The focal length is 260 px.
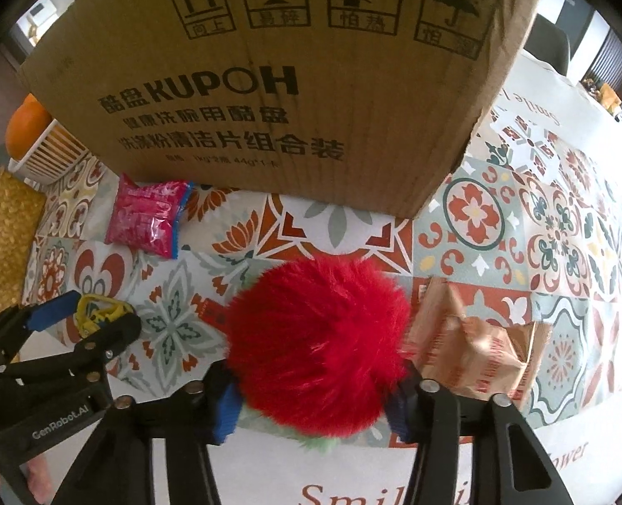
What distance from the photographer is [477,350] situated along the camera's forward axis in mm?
91

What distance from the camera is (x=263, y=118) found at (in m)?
0.089

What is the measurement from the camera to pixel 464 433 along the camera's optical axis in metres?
0.056

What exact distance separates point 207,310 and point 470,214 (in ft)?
0.581

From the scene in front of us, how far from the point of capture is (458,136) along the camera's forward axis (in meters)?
0.071

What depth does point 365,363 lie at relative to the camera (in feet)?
0.236

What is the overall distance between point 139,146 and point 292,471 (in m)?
0.209

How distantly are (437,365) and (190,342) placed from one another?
135 mm

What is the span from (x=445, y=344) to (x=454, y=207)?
9.3 centimetres

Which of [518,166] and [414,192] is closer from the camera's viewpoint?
[414,192]

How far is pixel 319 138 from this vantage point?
94 mm

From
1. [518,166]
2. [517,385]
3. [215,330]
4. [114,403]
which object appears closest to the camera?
[114,403]

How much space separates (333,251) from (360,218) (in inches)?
1.02

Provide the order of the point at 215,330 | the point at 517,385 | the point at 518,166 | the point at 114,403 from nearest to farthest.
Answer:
the point at 114,403 → the point at 517,385 → the point at 215,330 → the point at 518,166

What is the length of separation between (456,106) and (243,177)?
0.379 ft

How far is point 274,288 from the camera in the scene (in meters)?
0.086

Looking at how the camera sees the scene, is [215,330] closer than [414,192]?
No

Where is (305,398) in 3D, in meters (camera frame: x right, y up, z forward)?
(-0.002, -0.044, 0.069)

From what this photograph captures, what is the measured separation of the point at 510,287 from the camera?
0.424ft

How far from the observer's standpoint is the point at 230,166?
0.427 feet

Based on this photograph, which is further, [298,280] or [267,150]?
[267,150]

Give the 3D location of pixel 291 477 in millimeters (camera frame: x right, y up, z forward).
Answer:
(-11, -129, 106)

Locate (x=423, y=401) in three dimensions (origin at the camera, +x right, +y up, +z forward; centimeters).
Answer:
(3.6, -4.7, 6.6)
